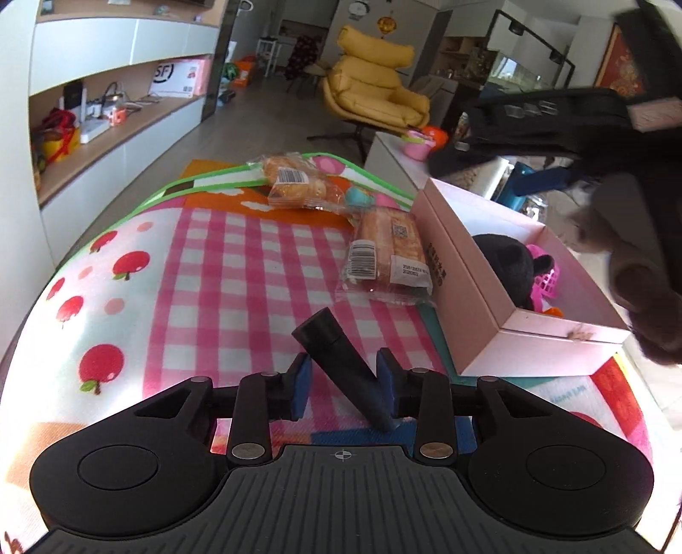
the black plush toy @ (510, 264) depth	229 mm.
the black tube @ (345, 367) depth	142 mm.
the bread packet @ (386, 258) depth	244 mm.
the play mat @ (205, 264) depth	211 mm.
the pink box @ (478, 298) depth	204 mm.
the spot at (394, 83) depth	2204 mm.
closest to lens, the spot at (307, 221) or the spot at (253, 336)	The spot at (253, 336).
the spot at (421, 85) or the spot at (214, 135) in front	The spot at (214, 135).
